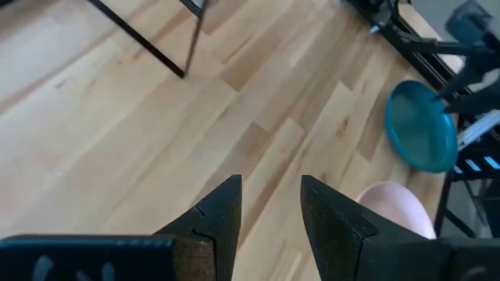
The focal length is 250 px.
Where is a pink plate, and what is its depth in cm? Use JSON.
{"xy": [387, 198], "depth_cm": 45.2}
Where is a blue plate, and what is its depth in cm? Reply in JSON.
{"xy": [420, 129], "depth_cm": 54.9}
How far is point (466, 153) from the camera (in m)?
0.717
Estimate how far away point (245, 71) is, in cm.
41.0
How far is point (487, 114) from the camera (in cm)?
56.2
